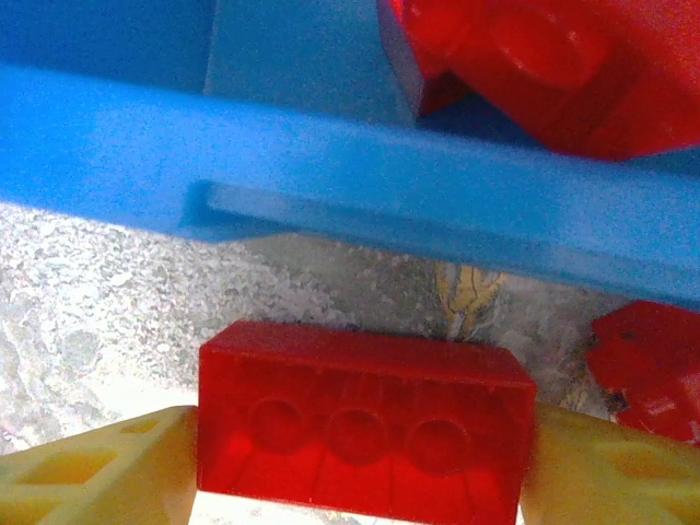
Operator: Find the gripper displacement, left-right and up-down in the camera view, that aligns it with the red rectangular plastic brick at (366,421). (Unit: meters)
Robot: right: 0.002 metres, then up: 0.010 metres
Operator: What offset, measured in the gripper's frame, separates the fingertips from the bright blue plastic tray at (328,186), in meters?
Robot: left: 0.004 metres, then up: 0.060 metres, then back: 0.025 metres
